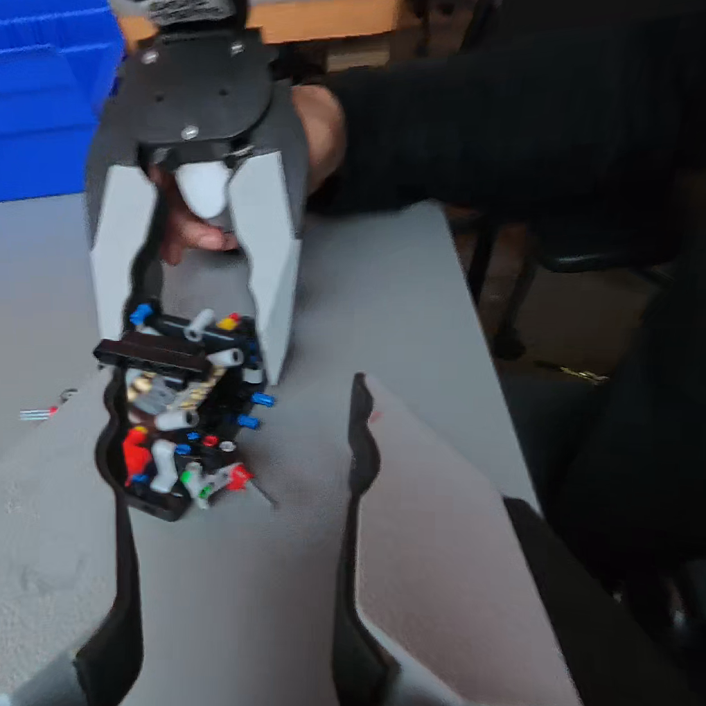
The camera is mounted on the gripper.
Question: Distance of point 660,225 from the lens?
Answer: around 41.6 centimeters

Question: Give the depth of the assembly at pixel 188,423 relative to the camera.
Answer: around 20.8 centimeters

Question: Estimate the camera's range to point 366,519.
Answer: around 8.6 centimeters

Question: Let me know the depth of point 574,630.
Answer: around 7.4 centimeters

